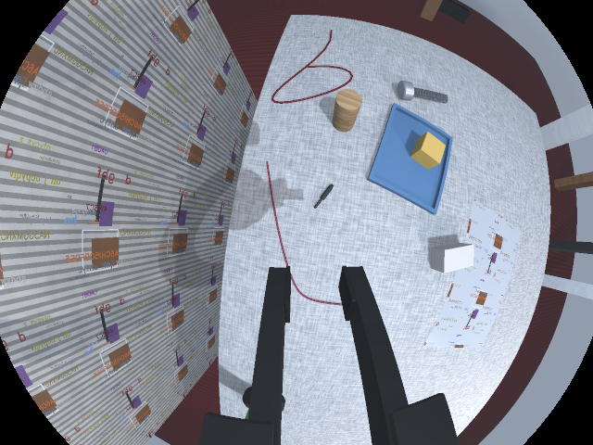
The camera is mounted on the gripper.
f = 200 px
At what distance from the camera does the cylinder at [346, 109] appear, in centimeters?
22.7
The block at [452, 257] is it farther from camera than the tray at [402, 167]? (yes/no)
No
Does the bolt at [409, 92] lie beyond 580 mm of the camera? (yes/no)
No
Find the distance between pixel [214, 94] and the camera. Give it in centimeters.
48.0
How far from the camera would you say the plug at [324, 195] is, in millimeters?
288
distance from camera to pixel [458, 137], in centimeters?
27.2
